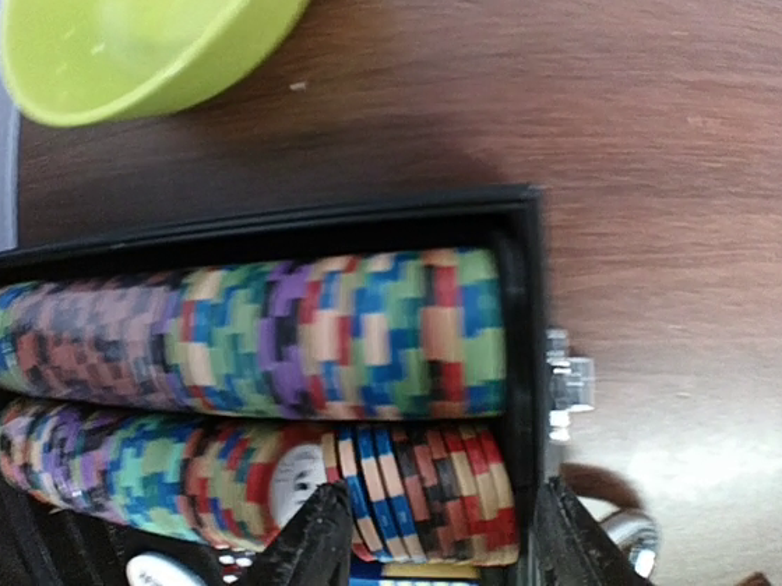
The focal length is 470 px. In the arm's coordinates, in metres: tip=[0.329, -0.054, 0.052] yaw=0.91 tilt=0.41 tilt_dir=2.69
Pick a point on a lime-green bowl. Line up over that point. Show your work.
Lime-green bowl: pixel (133, 17)
Spot straight below the gripper: (443, 504)
Gap right in the image ~ -0.113 m
Gap up in the image ~ 0.140 m
Image right, in the arm's axes = (cos(yaw), sin(yaw)) = (cos(0.91), sin(0.91)) = (0.614, 0.790)
Image up, in the arm's axes = (-sin(yaw), cos(yaw)) = (-0.790, 0.614)
Move = gap right * image right + gap up * image up = -0.113 * (0.614, 0.790) + 0.140 * (-0.790, 0.614) = (-0.180, -0.003) m
Target = tip + move = (0.329, -0.054) + (-0.180, -0.003) = (0.149, -0.057) m
Distance to move = sqrt((-0.180)**2 + (-0.003)**2) = 0.180 m
Lined up before moving (within 0.02 m)? 0.180 >= 0.02, so no
